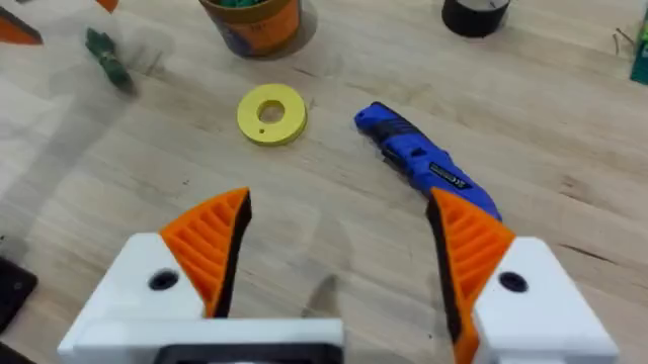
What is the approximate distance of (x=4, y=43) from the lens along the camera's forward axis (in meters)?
0.571

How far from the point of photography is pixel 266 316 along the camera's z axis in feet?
1.317

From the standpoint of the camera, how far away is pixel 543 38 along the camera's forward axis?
519 millimetres

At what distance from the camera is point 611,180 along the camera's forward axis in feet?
1.434

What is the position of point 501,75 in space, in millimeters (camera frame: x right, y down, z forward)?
(234, -137, 500)

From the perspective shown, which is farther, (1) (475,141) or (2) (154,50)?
(2) (154,50)

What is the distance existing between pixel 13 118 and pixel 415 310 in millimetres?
593

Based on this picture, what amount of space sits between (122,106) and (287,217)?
28.9cm

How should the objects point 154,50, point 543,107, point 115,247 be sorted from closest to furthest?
point 115,247 → point 543,107 → point 154,50

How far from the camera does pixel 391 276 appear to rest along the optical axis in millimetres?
410

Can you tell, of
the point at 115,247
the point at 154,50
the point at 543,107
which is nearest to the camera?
the point at 115,247

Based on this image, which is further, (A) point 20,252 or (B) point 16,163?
(B) point 16,163

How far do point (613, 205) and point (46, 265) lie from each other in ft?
2.185

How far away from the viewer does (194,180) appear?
1.531ft

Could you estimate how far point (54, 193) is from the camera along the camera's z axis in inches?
18.55

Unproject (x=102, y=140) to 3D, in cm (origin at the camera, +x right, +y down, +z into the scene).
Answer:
(-30.3, -4.9, 49.7)

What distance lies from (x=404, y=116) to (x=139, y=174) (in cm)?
35.1

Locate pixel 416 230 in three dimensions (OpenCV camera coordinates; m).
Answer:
(0.102, 0.062, 0.428)

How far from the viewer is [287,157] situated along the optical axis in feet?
1.548

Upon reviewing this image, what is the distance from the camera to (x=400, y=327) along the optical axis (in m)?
0.391

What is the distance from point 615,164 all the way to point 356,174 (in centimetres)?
31.0

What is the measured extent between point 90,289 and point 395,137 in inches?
15.47

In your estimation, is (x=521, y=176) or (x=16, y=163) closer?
(x=521, y=176)
